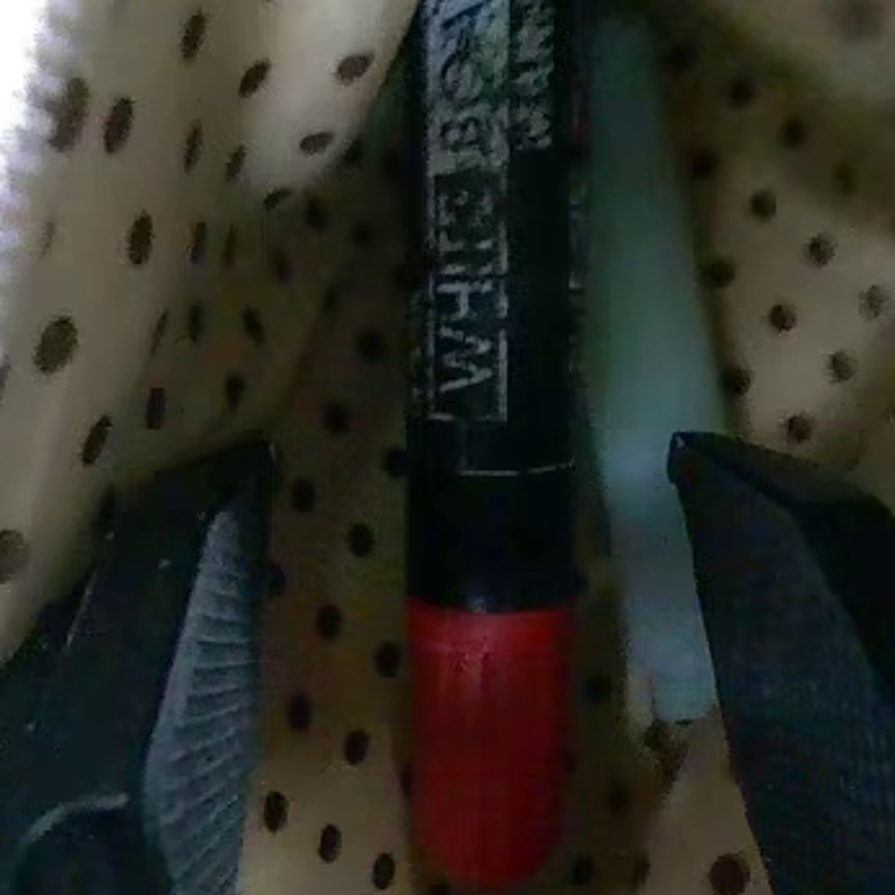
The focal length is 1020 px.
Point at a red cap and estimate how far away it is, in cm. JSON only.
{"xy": [487, 671], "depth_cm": 11.2}
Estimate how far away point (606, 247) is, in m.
0.12
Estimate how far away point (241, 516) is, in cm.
8.8
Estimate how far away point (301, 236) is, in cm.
11.6
